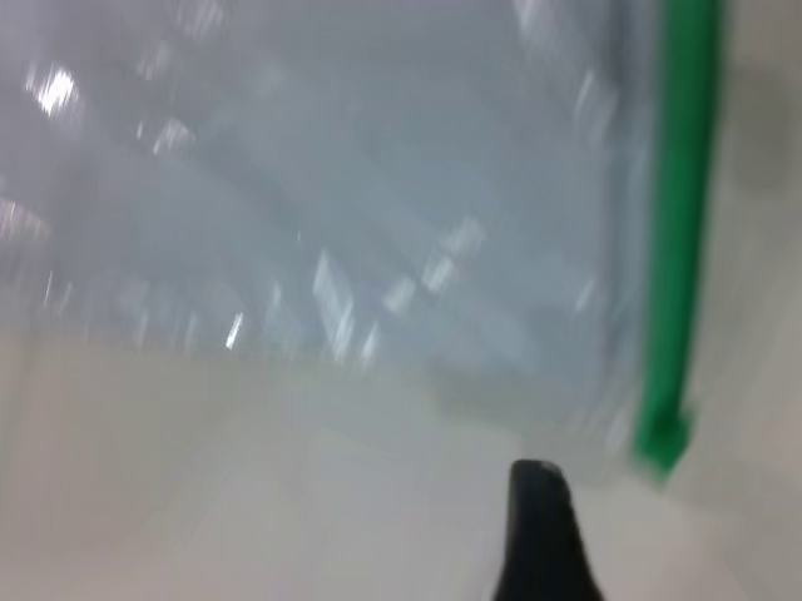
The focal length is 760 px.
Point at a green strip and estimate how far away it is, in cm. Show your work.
Pixel: (692, 34)
Endpoints: (653, 235), (702, 239)
Size in the image = sqrt((702 - 653)**2 + (239 - 235)**2) = 49 px
Physical size ~ 1.1 cm
Distance = focal length * physical size / size in the image = 760 * 1.1 / 49 = 17.1 cm
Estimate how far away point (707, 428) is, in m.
0.196
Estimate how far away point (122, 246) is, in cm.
21.2
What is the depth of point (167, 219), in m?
0.206
